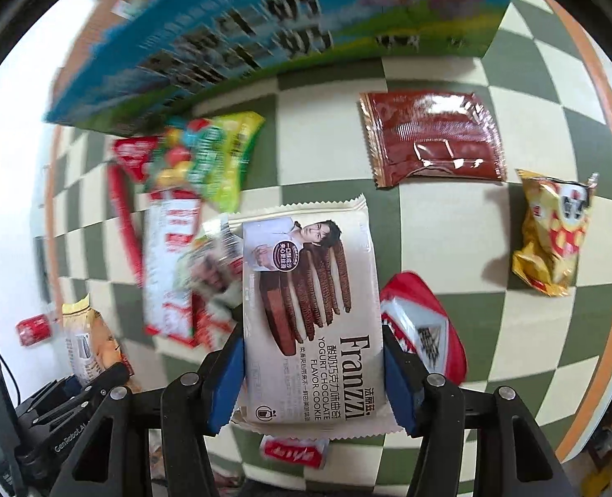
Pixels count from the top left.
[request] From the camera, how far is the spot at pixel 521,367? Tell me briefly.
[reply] Seen from the camera, the spot at pixel 521,367 lies at a depth of 15.1 cm.
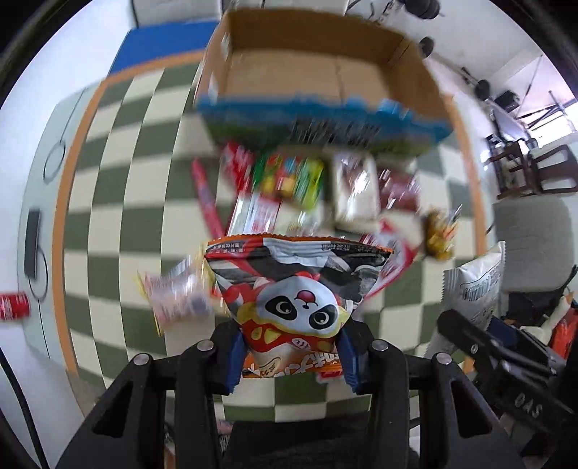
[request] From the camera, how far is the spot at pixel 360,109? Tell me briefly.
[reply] Seen from the camera, the spot at pixel 360,109 lies at a depth of 20.6 cm.
